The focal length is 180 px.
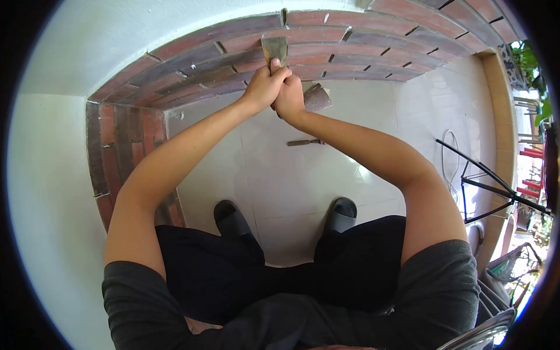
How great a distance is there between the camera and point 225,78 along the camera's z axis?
44.4 centimetres

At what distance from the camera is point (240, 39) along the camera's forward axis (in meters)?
0.26

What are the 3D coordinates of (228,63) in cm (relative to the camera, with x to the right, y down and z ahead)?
(-12.6, -26.8, 35.9)

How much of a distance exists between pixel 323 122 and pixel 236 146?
376mm

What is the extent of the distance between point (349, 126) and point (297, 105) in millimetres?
109

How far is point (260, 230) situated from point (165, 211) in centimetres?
36.3

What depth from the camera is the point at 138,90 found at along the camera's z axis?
13.22 inches

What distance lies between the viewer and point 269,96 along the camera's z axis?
308 mm

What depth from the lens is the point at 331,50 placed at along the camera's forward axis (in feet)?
1.10

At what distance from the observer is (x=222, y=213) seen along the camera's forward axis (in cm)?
65.3

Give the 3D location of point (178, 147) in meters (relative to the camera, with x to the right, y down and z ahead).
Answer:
(-0.167, -0.044, 0.259)

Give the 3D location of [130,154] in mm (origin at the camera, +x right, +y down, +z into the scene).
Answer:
(-474, -60, 420)

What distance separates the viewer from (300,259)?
2.075 feet

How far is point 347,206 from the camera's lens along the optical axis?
60.1cm

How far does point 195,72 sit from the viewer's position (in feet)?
1.19

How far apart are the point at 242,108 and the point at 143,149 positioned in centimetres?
45.4

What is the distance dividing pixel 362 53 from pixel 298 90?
0.21m
